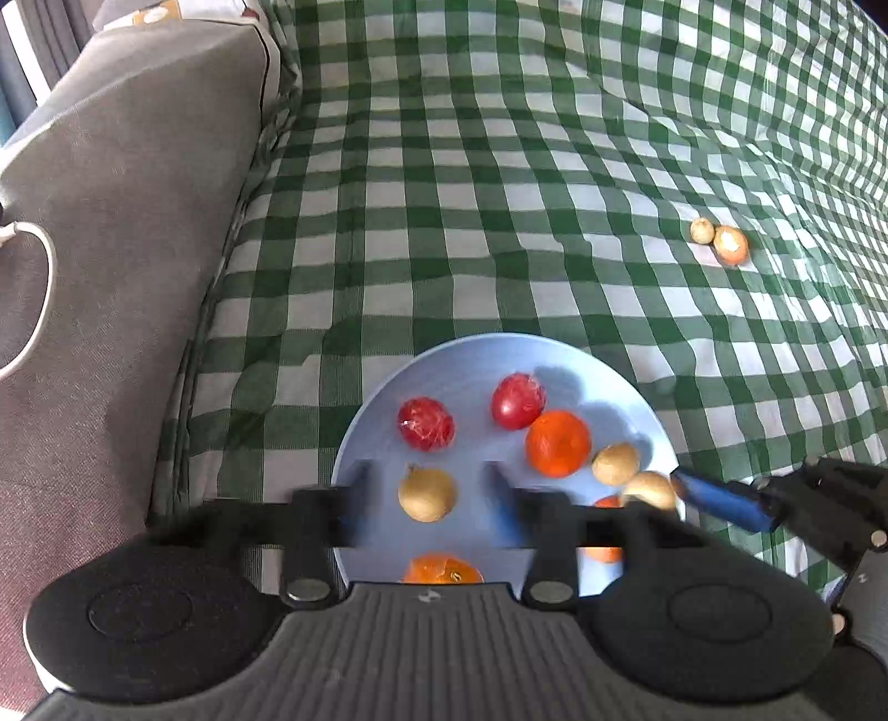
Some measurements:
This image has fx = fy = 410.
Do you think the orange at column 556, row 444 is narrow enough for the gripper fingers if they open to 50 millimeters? Yes.
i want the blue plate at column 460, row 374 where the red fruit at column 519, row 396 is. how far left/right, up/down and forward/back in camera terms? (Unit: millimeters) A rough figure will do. 31 millimeters right, 12 millimeters down, 14 millimeters back.
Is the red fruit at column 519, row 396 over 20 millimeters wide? Yes.
